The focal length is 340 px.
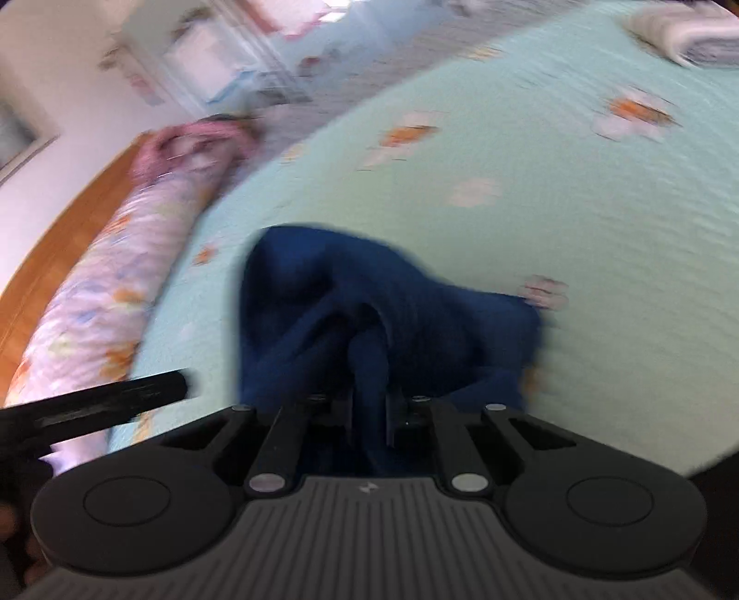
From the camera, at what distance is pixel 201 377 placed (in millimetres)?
458

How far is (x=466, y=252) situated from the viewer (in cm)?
30.6

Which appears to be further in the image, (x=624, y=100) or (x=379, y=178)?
(x=379, y=178)

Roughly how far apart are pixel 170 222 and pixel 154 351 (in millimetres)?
484

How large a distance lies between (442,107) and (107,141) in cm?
188.2

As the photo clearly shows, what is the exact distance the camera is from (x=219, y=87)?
2001 mm

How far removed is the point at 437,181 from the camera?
0.402m

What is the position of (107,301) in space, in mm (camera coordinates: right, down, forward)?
(-674, -2, 698)

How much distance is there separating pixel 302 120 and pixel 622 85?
112.8cm

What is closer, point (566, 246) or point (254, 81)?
point (566, 246)

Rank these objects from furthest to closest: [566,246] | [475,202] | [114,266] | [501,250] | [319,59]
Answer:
[319,59] → [114,266] → [475,202] → [501,250] → [566,246]

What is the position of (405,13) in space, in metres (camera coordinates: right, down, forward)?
(0.228, -1.898, 1.672)

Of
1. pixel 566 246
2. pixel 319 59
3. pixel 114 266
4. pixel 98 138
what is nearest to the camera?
pixel 566 246

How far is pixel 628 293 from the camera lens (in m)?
0.190

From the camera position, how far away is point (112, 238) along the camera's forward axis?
0.818 metres

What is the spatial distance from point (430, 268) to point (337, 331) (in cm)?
20.0

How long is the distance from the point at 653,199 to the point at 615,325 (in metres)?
0.131

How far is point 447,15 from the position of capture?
5.479 ft

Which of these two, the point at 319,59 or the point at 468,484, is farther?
the point at 319,59

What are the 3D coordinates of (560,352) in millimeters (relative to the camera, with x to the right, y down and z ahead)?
(125, 34, 201)

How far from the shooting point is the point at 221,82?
197.1 cm

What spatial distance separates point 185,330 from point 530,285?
0.606 metres

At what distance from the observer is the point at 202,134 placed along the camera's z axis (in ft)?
3.855
